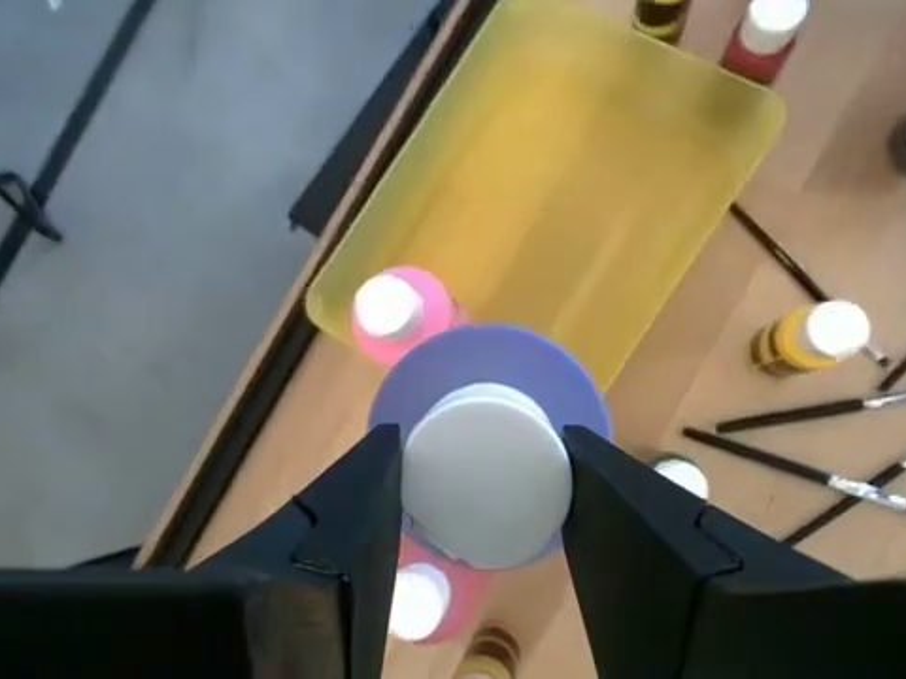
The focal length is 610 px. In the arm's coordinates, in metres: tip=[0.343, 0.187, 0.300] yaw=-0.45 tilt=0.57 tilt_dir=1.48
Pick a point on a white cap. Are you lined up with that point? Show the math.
White cap: at (484, 468)
Spot straight below the gripper: (475, 452)
Error right in the picture ~ 0.004 m
Error up in the picture ~ -0.003 m
Picture right, in the arm's axes = (cos(yaw), sin(yaw)) = (cos(-0.45), sin(-0.45)) = (0.900, -0.435)
Picture up, in the arm's axes = (-sin(yaw), cos(yaw)) = (0.435, 0.900)
Move = error right * picture right + error up * picture up = 0.004 * (0.900, -0.435) + (-0.003) * (0.435, 0.900) = (0.002, -0.004) m
Goal = tip + move = (0.343, 0.187) + (0.002, -0.004) = (0.345, 0.183) m
Distance to move = sqrt(0.002**2 + (-0.004)**2) = 0.004 m
Lined up (within 0.02 m)? 0.004 < 0.02, so yes
